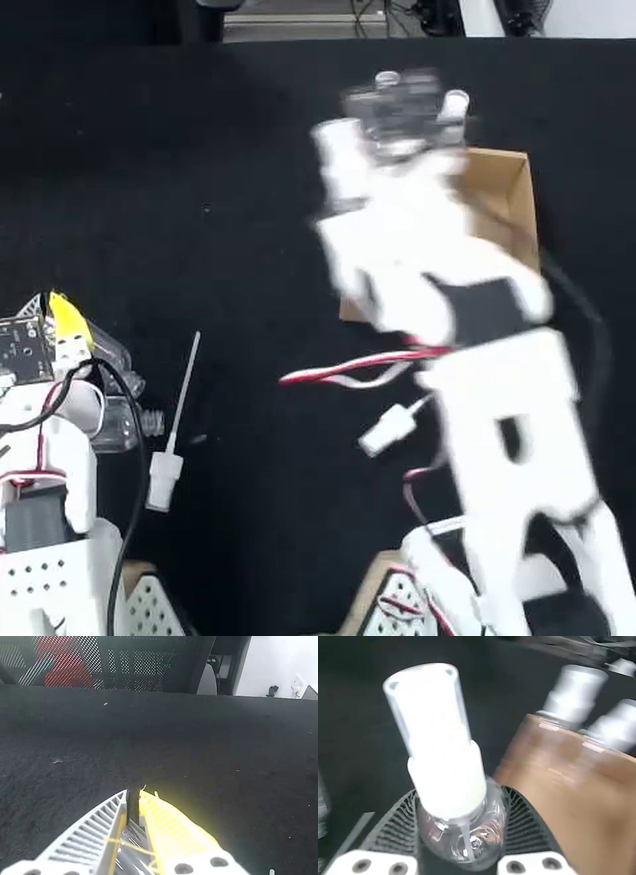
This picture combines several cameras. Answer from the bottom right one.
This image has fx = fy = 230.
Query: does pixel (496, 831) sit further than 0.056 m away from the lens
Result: Yep.
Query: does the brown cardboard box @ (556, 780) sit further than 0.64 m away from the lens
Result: Nope.
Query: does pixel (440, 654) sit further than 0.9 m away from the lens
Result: Nope.
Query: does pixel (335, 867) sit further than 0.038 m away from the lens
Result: Yep.
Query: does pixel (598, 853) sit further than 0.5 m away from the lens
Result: Nope.
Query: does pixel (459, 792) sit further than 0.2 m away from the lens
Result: Nope.
